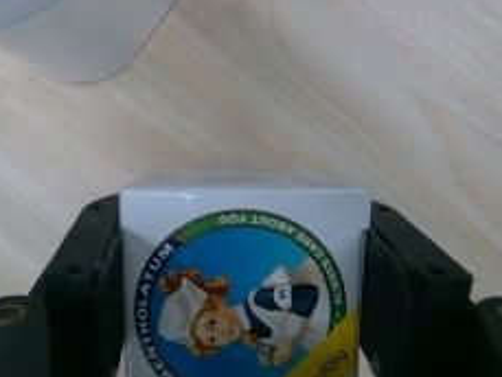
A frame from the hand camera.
The round sticker sits 81 mm from the camera.
The small Mentholatum box sits 80 mm from the camera.
Edge to edge, the round sticker spans 35 mm.
The estimated distance from the small Mentholatum box at x=244, y=237 to the round sticker at x=237, y=294 is 10 mm.
